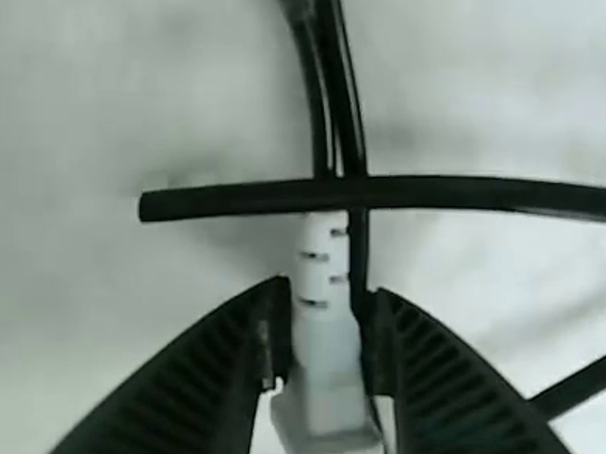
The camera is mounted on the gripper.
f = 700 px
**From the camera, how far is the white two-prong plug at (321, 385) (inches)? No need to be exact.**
Roughly 5in

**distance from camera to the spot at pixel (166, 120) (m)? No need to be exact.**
Roughly 0.12m

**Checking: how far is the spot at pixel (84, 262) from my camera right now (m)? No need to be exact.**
Roughly 0.13m

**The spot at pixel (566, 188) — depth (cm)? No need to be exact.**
Roughly 10cm

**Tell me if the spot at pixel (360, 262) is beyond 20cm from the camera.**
Nope

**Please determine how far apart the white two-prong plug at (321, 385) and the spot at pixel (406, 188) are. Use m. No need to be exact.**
Roughly 0.04m

